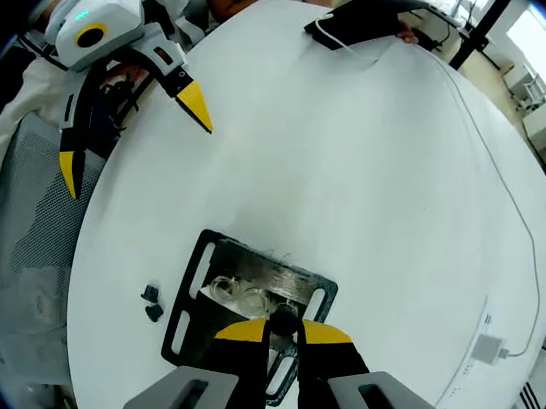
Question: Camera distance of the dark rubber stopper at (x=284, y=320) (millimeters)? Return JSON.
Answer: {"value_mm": 112}

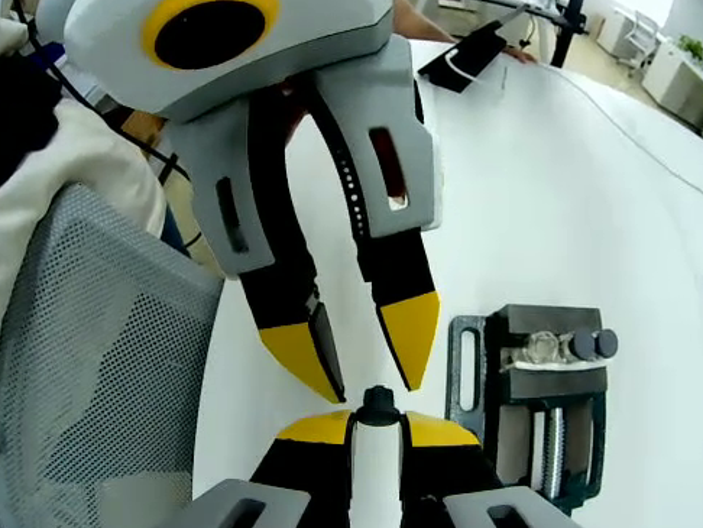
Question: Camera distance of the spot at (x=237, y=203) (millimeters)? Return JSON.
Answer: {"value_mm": 98}

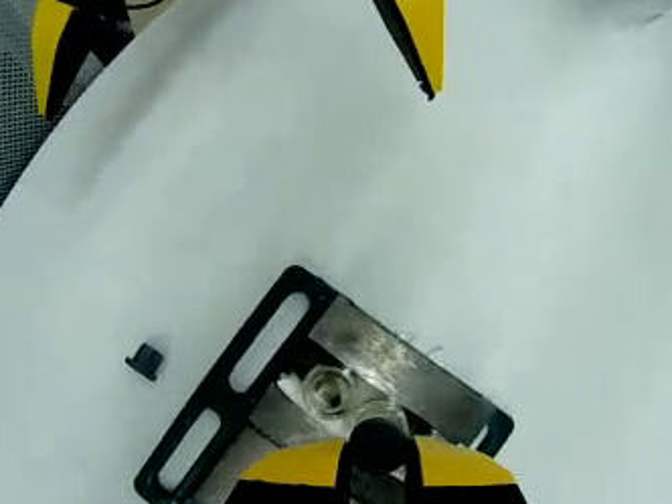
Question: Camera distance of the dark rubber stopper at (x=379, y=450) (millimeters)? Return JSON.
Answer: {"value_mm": 118}

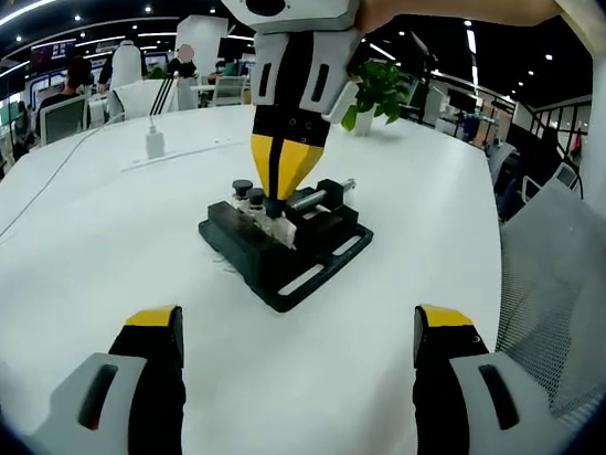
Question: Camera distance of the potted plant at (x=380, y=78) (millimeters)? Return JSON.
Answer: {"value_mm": 605}

